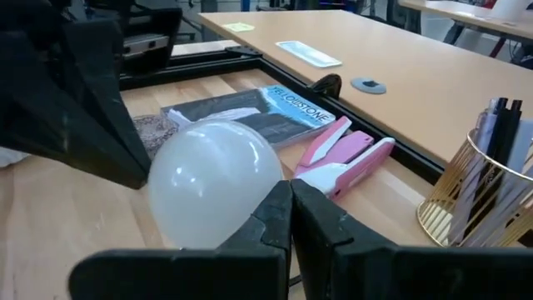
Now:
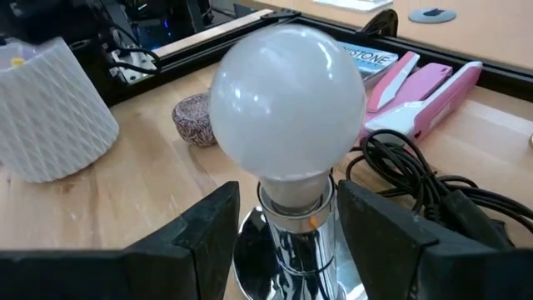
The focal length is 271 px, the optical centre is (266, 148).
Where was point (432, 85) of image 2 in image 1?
[356, 151]
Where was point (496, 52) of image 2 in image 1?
[408, 130]
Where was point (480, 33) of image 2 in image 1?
[400, 111]
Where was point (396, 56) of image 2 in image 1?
[333, 117]
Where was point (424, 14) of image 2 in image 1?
[363, 83]
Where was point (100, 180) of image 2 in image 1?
[17, 184]
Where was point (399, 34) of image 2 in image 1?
[340, 96]
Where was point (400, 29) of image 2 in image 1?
[342, 92]
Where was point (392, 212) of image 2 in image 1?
on the gripper
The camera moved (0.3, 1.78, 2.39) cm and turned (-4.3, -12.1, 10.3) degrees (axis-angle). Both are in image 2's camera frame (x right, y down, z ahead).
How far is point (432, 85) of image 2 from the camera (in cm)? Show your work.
Same point in image 1: (356, 151)
Lens distortion: small
Corrected for the turn = (356, 151) rotated by (4.3, 12.1, -10.3) degrees = (423, 107)
Shift in y = 107 - 85 = 22 px
Pixels from centre = 107 - 148 = -41 px
Depth = (focal length · move down - pixels from centre · move ahead) / shift = (271 · 1.78 - (-41) · 2.39) / 22 = (482.38 - (-97.99)) / 22 = 580.37 / 22 = 26.4 cm
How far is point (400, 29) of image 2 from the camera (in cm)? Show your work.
Same point in image 1: (342, 92)
Lens distortion: small
Corrected for the turn = (342, 92) rotated by (4.3, 12.1, -10.3) degrees = (396, 45)
Shift in y = 45 - 29 = 16 px
Pixels from centre = 45 - 148 = -103 px
Depth = (focal length · move down - pixels from centre · move ahead) / shift = (271 · 1.78 - (-103) · 2.39) / 16 = (482.38 - (-246.17)) / 16 = 728.55 / 16 = 45.5 cm
